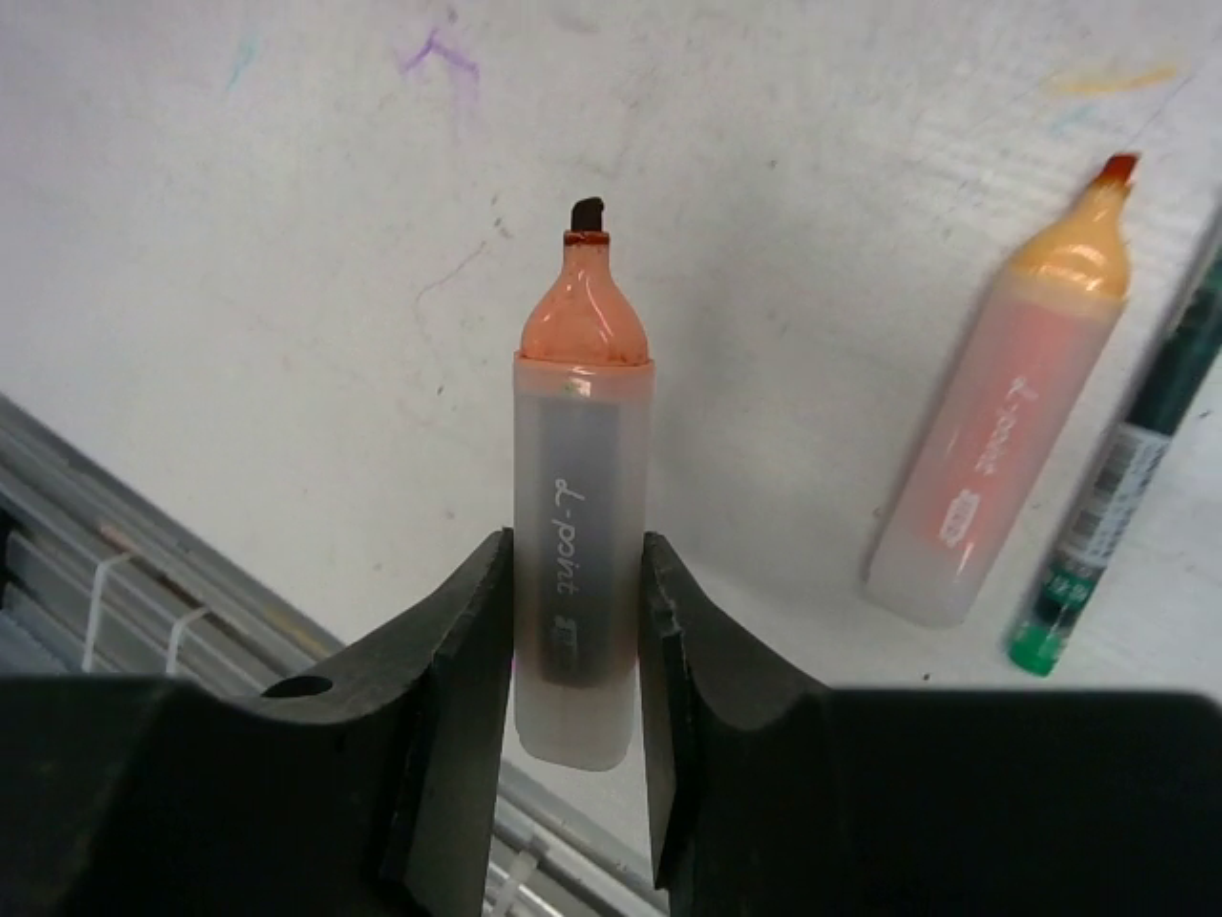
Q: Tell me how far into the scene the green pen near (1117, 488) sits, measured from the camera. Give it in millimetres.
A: 153 mm
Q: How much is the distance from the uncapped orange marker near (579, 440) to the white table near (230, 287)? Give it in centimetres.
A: 19 cm
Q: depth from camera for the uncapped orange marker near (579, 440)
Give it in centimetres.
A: 12 cm
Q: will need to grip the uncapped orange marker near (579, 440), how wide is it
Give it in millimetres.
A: 22 mm
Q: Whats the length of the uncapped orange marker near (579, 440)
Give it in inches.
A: 4 in
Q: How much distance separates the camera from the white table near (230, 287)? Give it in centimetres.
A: 25 cm
